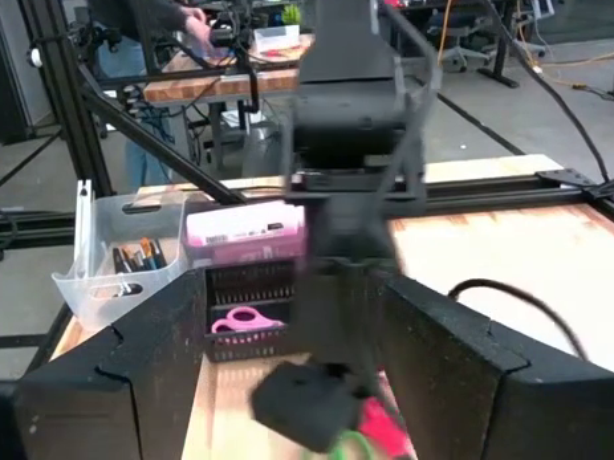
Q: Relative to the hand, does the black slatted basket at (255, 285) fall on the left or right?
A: Left, as far as I can tell.
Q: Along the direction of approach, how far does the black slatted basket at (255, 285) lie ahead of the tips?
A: The black slatted basket at (255, 285): 350 mm.
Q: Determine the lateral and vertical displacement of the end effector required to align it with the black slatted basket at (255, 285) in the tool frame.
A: You'd move 11 mm left and 196 mm down.
